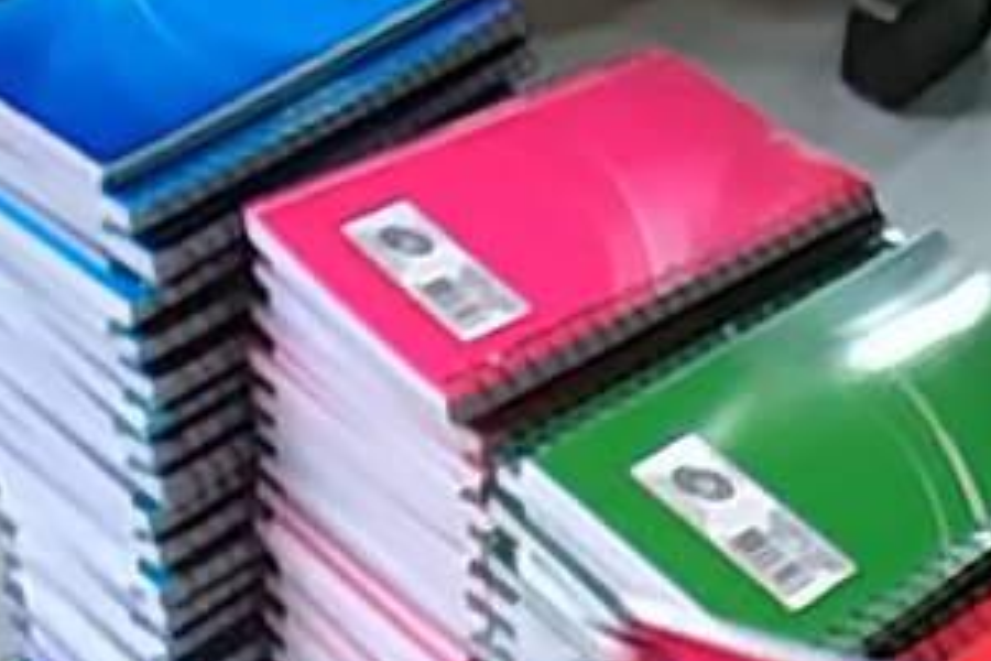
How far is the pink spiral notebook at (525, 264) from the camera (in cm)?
52.0
